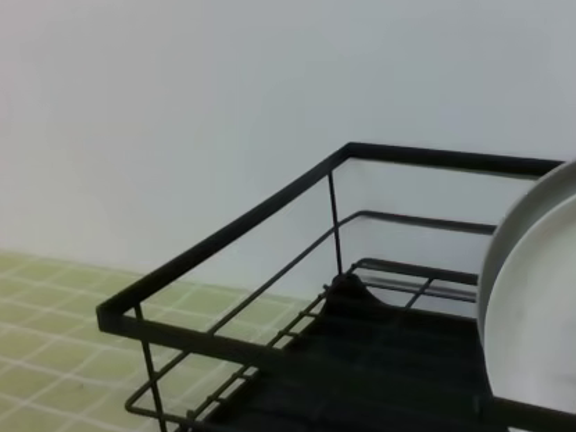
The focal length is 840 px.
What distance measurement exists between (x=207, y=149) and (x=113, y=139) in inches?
3.61

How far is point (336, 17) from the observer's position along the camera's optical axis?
1.976 feet

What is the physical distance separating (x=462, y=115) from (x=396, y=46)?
6.7 centimetres

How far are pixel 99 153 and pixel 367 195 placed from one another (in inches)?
9.69

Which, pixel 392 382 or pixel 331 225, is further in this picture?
pixel 331 225

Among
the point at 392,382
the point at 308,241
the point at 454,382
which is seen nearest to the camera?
the point at 392,382

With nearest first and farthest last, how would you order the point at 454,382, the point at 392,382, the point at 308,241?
the point at 392,382, the point at 454,382, the point at 308,241

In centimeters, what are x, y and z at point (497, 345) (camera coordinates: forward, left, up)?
(43.2, -10.9, -6.7)

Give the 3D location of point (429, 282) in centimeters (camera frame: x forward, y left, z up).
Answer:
(65.7, -11.1, -5.2)

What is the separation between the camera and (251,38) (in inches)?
25.12

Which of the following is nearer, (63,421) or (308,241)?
(63,421)

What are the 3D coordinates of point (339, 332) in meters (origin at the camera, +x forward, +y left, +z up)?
(0.613, -0.037, -0.085)

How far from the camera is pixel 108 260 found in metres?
0.797

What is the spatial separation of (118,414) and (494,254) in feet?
0.869

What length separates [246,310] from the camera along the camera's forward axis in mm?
692

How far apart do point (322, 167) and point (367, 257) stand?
0.107 m

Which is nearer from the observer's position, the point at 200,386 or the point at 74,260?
the point at 200,386

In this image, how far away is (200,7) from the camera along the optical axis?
64.6 centimetres

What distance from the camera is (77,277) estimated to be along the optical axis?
0.749 m

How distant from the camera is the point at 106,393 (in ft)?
1.875

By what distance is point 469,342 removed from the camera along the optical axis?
58.5cm

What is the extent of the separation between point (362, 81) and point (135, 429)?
0.288 metres

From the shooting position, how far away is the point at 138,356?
62.1 cm
